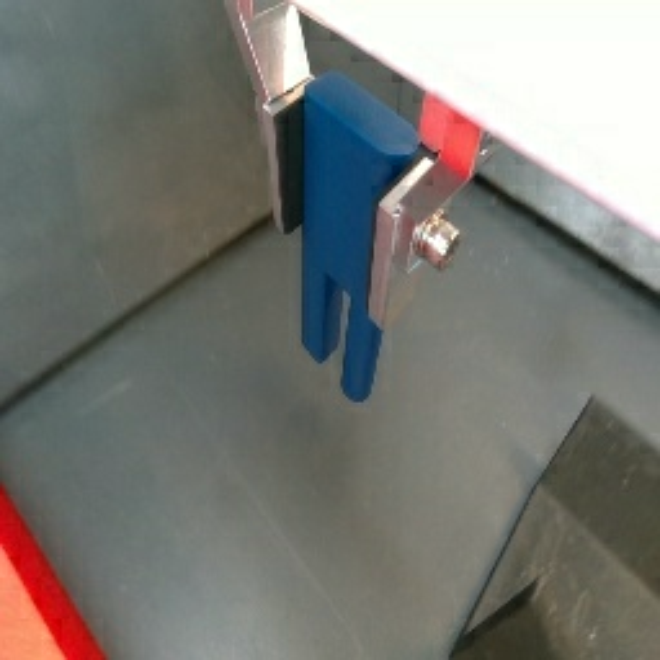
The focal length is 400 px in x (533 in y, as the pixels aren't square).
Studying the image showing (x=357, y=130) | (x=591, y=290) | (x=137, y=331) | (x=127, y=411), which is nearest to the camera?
(x=357, y=130)

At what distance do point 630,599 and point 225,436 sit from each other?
19.0 centimetres

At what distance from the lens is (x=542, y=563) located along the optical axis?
17.7cm

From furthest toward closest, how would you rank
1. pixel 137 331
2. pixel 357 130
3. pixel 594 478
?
1. pixel 137 331
2. pixel 594 478
3. pixel 357 130

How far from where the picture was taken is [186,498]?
190mm

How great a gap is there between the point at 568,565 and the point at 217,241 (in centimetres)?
23.1

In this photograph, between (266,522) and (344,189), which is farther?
(266,522)

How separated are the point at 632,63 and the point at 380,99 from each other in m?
0.305

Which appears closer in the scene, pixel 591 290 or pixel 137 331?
pixel 137 331

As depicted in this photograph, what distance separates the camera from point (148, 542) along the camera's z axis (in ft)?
0.590

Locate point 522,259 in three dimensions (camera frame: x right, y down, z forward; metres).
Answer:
(0.141, -0.038, 0.283)

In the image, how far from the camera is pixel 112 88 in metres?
0.225

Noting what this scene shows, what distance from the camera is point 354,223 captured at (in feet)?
0.422

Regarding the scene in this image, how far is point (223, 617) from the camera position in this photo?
6.57 inches

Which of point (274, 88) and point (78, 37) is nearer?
point (274, 88)

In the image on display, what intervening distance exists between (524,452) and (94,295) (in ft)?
0.795

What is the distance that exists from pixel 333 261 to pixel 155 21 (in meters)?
0.182

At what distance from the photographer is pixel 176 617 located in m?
0.166

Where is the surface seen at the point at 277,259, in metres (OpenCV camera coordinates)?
(-0.030, -0.036, 0.271)

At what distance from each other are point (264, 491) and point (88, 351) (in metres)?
0.121

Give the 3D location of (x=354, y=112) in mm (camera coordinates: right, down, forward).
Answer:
(9, -48, 117)

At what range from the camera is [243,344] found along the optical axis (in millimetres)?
236

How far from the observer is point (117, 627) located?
16.3cm
